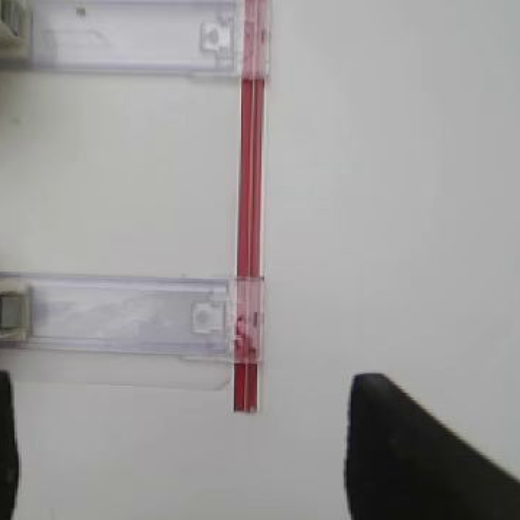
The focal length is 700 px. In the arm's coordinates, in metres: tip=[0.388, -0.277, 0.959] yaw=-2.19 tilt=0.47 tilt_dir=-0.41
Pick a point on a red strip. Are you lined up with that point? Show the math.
Red strip: pixel (252, 247)
Spot straight below the gripper: (225, 343)
Error right in the picture ≈ 0.012 m
Error up in the picture ≈ 0.043 m
Picture right, in the arm's axes = (cos(yaw), sin(yaw)) = (cos(-2.19), sin(-2.19)) = (-0.580, -0.814)
Picture up, in the arm's axes = (-sin(yaw), cos(yaw)) = (0.814, -0.580)
Move = error right · picture right + error up · picture up = 0.012 · (-0.580, -0.814) + 0.043 · (0.814, -0.580) = (0.028, -0.035) m
Goal = tip + move = (0.388, -0.277) + (0.028, -0.035) = (0.416, -0.312) m
Distance to move = √(0.028² + (-0.035)²) = 0.045 m
Lined up (within 0.02 m)? 0.045 ≥ 0.02, so no
